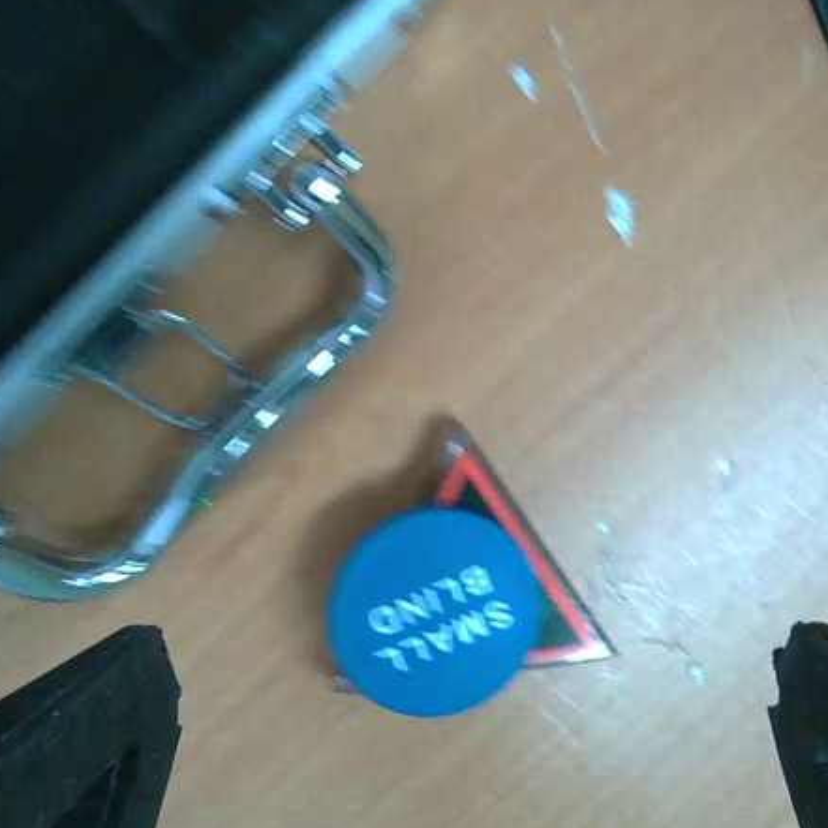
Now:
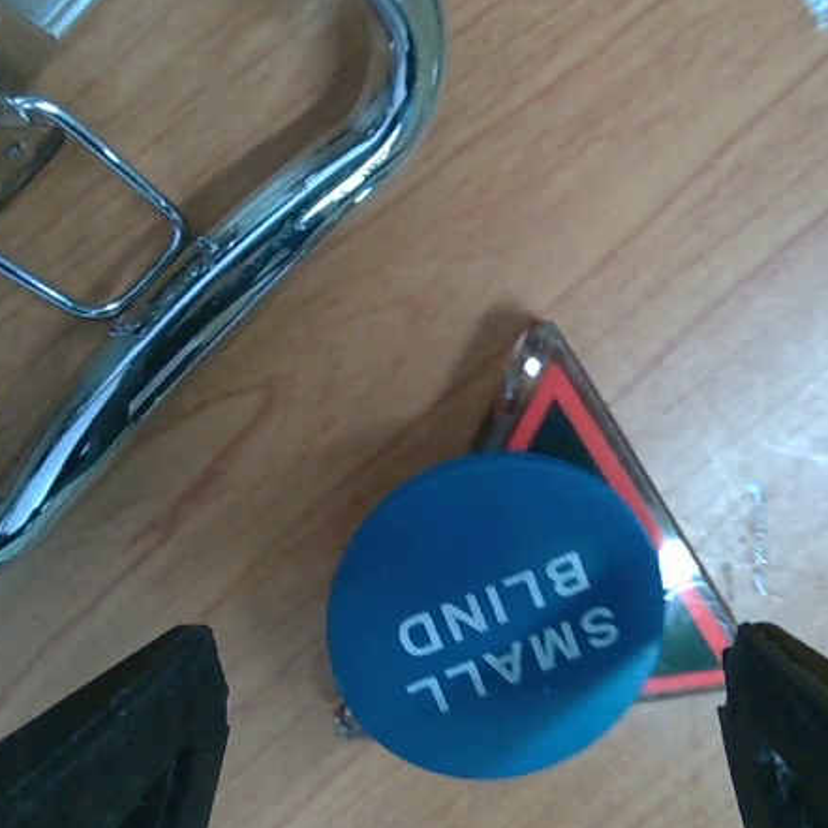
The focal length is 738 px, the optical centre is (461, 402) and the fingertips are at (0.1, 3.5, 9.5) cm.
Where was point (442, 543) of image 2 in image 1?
[396, 562]
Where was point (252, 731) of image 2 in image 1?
[276, 695]
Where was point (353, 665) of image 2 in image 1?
[341, 638]
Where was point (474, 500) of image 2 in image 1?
[416, 535]
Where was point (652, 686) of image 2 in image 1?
[536, 657]
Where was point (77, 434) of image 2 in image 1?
[181, 500]
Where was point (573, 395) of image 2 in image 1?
[478, 472]
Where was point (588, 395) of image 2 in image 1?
[487, 472]
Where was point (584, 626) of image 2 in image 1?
[487, 613]
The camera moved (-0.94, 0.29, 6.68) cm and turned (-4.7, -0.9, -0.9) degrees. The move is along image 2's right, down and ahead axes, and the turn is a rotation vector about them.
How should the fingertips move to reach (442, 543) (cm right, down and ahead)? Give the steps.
In image 1: (396, 562)
Lens distortion: small
Without the rotation = (396, 562) rotated by (4.7, 0.9, 0.9) degrees = (407, 498)
Disparity in y = 498 - 543 = -45 px
Pixels from centre = 498 - 402 = 96 px
Depth = (focal length * move down - pixels from centre * move ahead) / disparity = (738 * 0.29 - 96 * 6.68) / (-45) = (214.02 - 641.28) / (-45) = -427.26 / (-45) = 9.5 cm
Right of the camera = (x - centre x) * depth / focal length = (442 - 461) * 9.5 / 738 = -0.2 cm
Down from the camera = (y - centre y) * depth / focal length = (543 - 402) * 9.5 / 738 = 1.8 cm
From the fingertips = (right, down, depth) - fingertips = (-0.2, 1.8, 9.5) - (0.1, 3.5, 9.5) = (-0.3, -1.7, 0.0) cm
Between the fingers? maybe
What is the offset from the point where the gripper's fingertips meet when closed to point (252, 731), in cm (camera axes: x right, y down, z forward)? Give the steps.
In image 1: (276, 695)
Lens distortion: small
Without the rotation = (276, 695) rotated by (4.7, 0.9, 0.9) degrees = (289, 623)
Disparity in y = 623 - 731 = -108 px
Pixels from centre = 623 - 402 = 221 px
Depth = (focal length * move down - pixels from centre * move ahead) / disparity = (738 * 0.29 - 221 * 6.68) / (-108) = (214.02 - 1476.28) / (-108) = -1262.26 / (-108) = 11.7 cm
Right of the camera = (x - centre x) * depth / focal length = (252 - 461) * 11.7 / 738 = -3.3 cm
Down from the camera = (y - centre y) * depth / focal length = (731 - 402) * 11.7 / 738 = 5.2 cm
From the fingertips = (right, down, depth) - fingertips = (-3.3, 5.2, 11.7) - (0.1, 3.5, 9.5) = (-3.4, 1.7, 2.2) cm
Between the fingers? no
